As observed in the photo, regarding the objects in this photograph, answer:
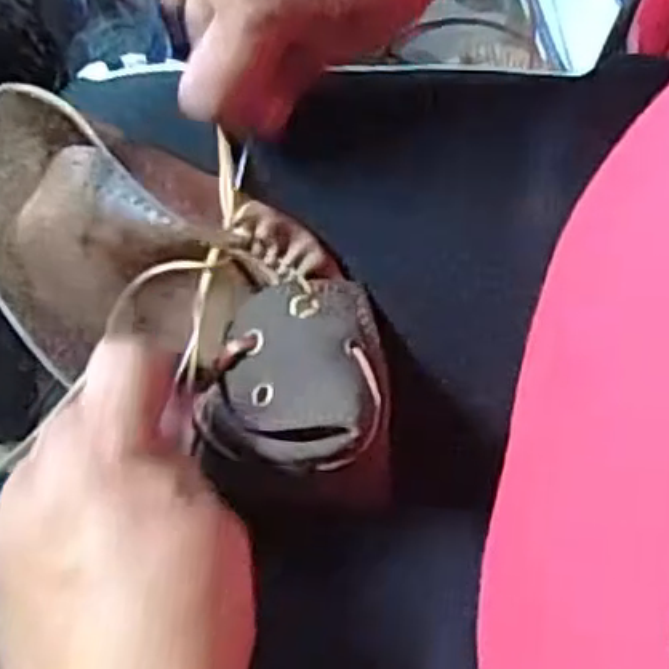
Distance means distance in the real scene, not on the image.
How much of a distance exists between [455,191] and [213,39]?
0.106 metres

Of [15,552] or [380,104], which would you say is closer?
[15,552]

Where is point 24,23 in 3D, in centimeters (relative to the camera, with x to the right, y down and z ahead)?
(-22.5, -22.6, 73.2)

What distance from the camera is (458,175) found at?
360 millimetres

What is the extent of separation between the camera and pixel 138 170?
0.321m

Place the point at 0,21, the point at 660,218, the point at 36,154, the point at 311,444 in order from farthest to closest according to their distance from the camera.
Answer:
the point at 0,21, the point at 36,154, the point at 311,444, the point at 660,218

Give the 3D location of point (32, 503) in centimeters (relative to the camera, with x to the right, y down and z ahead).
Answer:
(-8.2, 4.6, 26.7)

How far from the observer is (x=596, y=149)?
35.8cm

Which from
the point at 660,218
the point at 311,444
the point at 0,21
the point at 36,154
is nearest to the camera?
the point at 660,218

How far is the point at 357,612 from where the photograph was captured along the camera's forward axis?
33.6cm

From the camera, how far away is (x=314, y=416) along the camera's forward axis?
30.4 cm

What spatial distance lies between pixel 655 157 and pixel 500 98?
10.3 centimetres

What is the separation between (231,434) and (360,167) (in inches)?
4.28

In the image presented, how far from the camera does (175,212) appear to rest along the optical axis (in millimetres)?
324

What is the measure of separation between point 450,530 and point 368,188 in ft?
0.416

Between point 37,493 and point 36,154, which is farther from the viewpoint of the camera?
point 36,154

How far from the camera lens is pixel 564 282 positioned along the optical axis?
293 millimetres

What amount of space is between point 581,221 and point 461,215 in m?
0.071

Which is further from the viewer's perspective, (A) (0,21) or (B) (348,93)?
(A) (0,21)

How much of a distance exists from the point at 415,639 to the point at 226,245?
14.9 centimetres

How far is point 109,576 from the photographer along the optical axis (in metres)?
0.250

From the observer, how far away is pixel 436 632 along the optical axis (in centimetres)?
34.0

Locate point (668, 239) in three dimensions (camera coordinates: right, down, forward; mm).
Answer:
(83, -24, 251)
